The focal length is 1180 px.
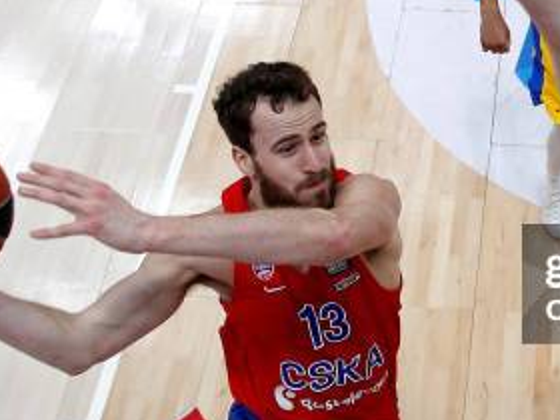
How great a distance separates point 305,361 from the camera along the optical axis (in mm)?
3182

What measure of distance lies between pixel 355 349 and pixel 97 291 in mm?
2058

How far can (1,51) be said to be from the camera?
20.3ft

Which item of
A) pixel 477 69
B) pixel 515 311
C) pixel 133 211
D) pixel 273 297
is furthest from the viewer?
pixel 477 69

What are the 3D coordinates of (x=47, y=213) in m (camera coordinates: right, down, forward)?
(-1.03, 0.01, 5.37)

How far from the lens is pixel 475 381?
449 cm

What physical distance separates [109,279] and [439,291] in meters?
1.38

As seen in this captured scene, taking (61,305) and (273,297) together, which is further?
(61,305)

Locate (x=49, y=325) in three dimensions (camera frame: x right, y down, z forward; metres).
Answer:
(-0.55, 0.28, 2.95)

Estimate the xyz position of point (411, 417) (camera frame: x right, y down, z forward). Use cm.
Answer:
(49, 77, 441)

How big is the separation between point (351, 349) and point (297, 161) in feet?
1.81

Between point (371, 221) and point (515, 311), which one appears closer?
point (371, 221)

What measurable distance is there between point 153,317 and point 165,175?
2.34m

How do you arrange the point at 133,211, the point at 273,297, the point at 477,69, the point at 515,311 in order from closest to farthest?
1. the point at 133,211
2. the point at 273,297
3. the point at 515,311
4. the point at 477,69

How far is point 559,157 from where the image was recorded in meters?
4.78

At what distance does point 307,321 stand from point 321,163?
0.43 meters

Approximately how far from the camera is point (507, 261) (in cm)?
488

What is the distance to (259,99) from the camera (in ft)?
9.88

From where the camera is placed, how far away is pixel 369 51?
5.85 meters

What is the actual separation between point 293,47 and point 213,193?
1.02m

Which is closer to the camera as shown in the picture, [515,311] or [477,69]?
[515,311]

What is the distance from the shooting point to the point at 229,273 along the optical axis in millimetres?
3089

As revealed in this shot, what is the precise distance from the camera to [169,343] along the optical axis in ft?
15.7
